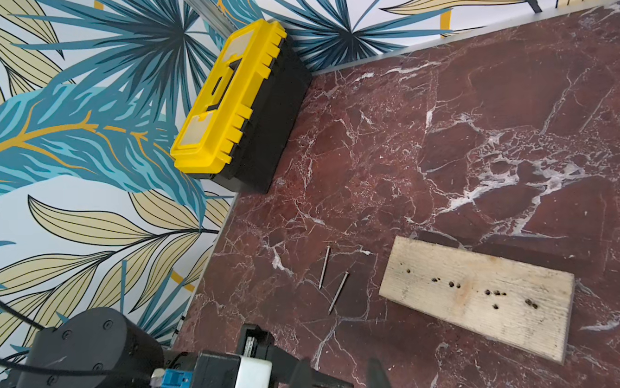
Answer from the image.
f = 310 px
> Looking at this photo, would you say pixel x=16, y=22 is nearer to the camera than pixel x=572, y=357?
No.
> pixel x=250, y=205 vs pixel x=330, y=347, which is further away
pixel x=250, y=205
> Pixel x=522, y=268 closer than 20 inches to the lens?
Yes.
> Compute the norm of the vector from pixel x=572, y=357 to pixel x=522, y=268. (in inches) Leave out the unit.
3.6
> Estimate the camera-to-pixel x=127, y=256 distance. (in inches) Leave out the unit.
28.7
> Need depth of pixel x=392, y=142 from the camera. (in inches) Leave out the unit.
21.9
